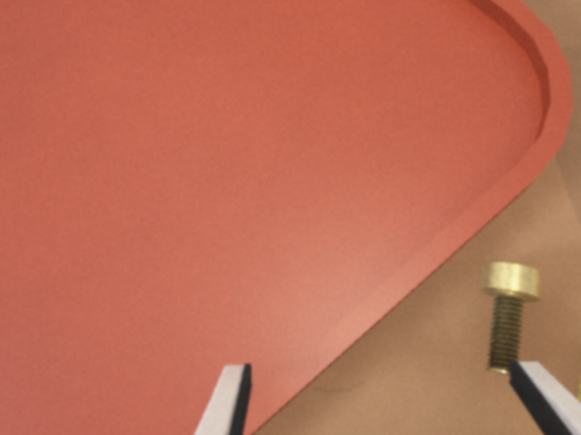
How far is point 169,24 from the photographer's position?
18.2 centimetres

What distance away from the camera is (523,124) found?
15.6 cm

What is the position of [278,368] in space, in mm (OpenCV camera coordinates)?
(-3, 41, 145)

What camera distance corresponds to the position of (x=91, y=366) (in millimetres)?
151

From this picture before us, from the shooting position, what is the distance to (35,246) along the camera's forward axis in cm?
16.4

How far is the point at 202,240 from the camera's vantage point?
6.22 inches

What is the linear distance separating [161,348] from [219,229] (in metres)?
0.037

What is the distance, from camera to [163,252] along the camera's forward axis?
158mm

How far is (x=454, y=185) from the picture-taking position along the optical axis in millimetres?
154

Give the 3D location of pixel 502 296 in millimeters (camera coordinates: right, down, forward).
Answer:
(56, 20, 137)

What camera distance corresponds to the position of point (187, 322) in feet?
0.498

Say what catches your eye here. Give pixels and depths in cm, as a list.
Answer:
- bolt [508,307]: 13.6 cm
- tray [166,167]: 16.6 cm
